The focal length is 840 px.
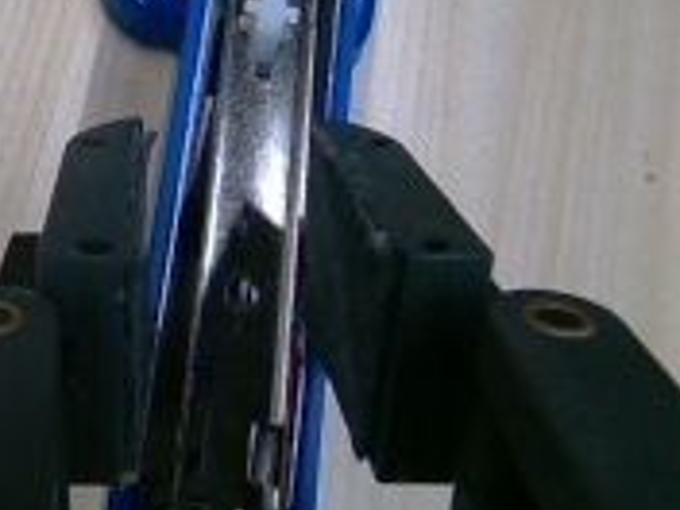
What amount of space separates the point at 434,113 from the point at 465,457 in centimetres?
9.3

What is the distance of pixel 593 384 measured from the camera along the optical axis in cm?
7.1

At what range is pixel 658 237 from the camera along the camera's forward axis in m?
0.177

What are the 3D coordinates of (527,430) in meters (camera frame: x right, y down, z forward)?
(0.014, 0.014, 0.070)

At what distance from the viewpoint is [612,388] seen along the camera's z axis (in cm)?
7.1

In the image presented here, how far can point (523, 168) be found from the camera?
0.170m

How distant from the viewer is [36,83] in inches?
5.45

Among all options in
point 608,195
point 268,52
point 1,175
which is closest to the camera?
point 268,52

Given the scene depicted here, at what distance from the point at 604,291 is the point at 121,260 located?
116mm

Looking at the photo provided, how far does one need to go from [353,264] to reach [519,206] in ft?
0.292

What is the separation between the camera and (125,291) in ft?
0.251

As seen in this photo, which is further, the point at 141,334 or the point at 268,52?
the point at 268,52

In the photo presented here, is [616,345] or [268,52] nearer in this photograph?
[616,345]

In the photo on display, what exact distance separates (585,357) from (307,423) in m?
0.033

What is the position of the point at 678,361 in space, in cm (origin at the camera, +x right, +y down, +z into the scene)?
(6.1, 1.9, 17.2)

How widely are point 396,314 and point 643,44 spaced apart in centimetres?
13.2

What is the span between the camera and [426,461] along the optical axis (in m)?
0.087

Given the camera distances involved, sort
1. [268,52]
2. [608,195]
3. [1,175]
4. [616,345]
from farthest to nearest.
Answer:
1. [608,195]
2. [1,175]
3. [268,52]
4. [616,345]

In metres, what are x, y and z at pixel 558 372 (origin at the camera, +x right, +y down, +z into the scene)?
(0.017, 0.009, 0.072)

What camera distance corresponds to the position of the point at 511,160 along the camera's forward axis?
170mm

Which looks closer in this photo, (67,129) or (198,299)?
(198,299)

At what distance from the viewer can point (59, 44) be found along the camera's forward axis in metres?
0.141
